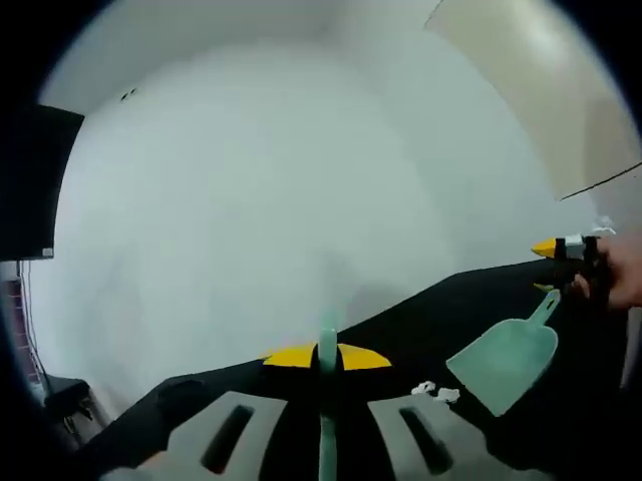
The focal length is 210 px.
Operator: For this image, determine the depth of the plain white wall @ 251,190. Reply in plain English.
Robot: 65.5 cm, roughly.
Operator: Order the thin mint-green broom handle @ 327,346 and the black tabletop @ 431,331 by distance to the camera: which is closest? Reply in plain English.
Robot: The closer one is the thin mint-green broom handle.
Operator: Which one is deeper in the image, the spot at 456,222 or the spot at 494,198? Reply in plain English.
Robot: The spot at 456,222 is further away.
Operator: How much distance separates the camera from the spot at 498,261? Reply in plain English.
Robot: Around 56.4 cm.
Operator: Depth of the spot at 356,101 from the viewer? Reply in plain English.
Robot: The camera is 82.0 cm from the spot at 356,101.
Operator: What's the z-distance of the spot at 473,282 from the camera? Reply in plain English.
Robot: 55.4 cm, roughly.
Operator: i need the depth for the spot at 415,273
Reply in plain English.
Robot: Its depth is about 75.2 cm.
